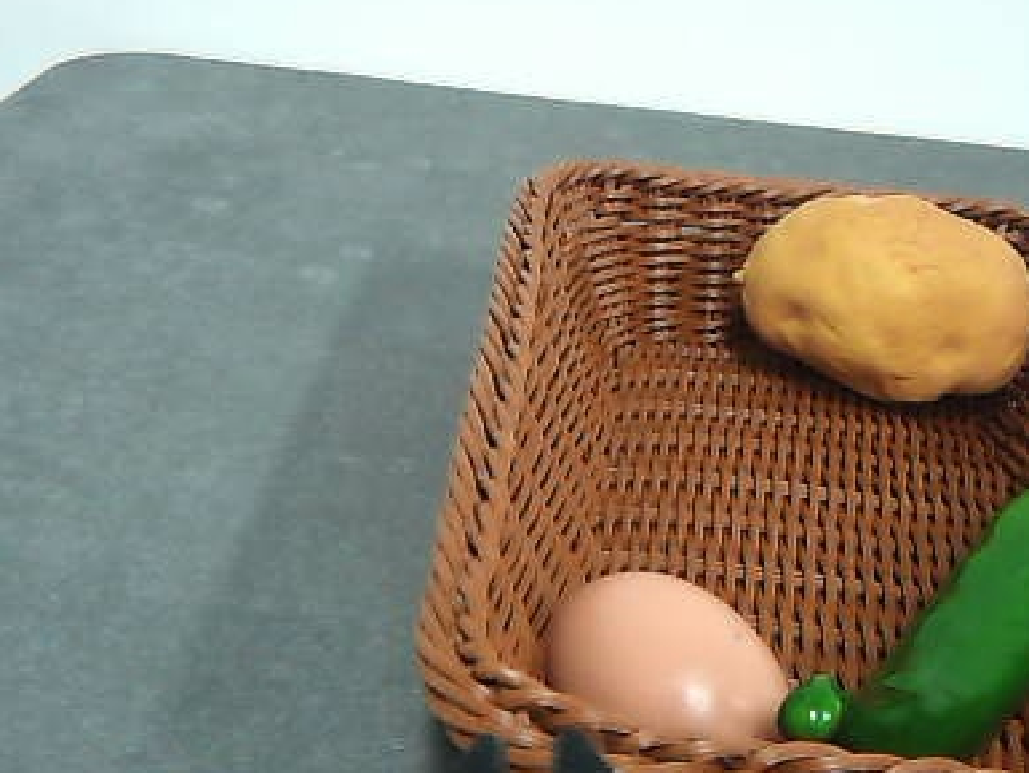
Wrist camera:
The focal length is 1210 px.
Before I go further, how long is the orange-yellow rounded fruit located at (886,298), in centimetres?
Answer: 9 cm
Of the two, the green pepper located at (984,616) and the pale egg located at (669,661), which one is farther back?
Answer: The green pepper
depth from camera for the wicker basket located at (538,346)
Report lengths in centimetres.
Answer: 33 cm
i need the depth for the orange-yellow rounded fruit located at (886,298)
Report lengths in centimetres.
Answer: 37 cm
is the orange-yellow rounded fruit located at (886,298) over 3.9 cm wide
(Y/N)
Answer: Y
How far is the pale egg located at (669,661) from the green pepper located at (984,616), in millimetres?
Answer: 84 mm
